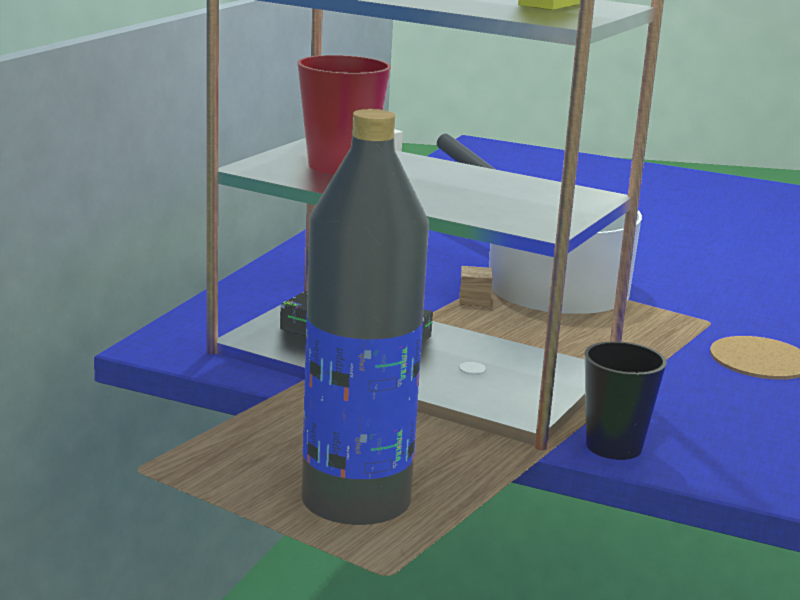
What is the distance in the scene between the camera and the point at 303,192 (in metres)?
1.174

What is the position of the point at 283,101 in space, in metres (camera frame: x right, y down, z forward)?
(-0.167, -0.285, 1.857)

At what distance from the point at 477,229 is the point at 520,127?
3.576m

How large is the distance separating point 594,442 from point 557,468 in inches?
1.67

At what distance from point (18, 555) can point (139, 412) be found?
257 millimetres

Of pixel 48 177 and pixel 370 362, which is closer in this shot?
pixel 370 362

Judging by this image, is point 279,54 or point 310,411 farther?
point 279,54

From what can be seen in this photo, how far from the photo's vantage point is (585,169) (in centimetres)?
201.8

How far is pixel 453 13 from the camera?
1.050 m

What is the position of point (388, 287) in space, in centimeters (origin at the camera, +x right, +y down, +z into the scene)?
(-0.8, -0.9, 92.8)

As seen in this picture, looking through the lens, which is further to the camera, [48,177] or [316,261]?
[48,177]

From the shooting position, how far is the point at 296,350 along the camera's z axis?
127.0 centimetres

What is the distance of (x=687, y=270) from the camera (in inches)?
62.80

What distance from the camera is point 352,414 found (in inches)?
37.83

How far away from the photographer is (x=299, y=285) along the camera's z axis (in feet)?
4.836

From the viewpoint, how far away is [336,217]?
0.919m

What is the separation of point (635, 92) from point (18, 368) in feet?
11.417
